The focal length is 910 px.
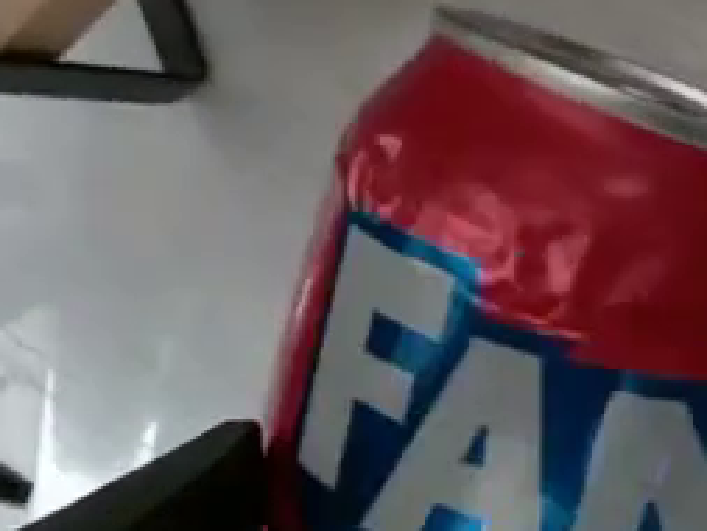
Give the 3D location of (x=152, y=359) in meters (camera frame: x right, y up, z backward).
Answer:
(-0.048, -0.023, -0.230)

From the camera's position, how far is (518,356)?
87 mm

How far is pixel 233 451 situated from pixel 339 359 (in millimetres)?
14

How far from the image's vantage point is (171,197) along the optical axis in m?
0.218

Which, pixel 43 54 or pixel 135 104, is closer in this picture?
pixel 43 54

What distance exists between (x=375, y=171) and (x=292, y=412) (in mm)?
29

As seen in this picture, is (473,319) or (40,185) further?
(40,185)

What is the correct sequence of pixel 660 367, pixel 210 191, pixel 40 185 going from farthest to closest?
1. pixel 40 185
2. pixel 210 191
3. pixel 660 367

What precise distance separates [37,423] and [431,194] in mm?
203

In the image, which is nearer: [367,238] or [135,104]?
[367,238]

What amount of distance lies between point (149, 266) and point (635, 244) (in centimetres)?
16.0

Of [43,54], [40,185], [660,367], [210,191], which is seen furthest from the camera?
[40,185]

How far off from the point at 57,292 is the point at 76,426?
3.6 cm

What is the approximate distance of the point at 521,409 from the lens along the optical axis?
0.088 metres

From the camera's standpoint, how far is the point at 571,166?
87 millimetres

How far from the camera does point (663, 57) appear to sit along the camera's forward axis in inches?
5.58

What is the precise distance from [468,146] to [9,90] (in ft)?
0.389

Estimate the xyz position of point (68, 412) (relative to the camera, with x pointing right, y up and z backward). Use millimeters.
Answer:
(-74, -39, -255)

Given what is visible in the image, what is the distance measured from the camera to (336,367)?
0.321 ft

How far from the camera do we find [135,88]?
20.0 centimetres

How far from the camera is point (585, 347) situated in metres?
0.085

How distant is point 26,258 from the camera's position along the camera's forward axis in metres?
0.256

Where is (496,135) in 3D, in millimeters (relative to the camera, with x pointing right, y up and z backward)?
(14, 13, -90)
